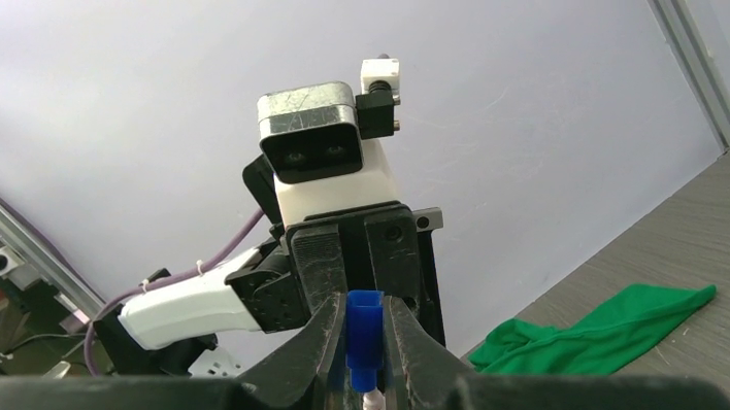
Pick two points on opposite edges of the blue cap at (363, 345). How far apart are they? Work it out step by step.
Actual size ≈ 3.1 cm
Endpoints: (363, 291), (363, 391)
Size in pixels = 391 − 291 = 100 px
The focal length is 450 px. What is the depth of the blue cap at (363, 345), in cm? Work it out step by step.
Depth = focal length × actual size / size in pixels = 450 × 3.1 / 100 = 13.9 cm
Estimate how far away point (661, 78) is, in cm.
74.7
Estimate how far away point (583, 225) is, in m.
0.791
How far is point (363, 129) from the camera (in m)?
0.200
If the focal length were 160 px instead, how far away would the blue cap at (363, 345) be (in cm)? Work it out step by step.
Depth = focal length × actual size / size in pixels = 160 × 3.1 / 100 = 5.0 cm
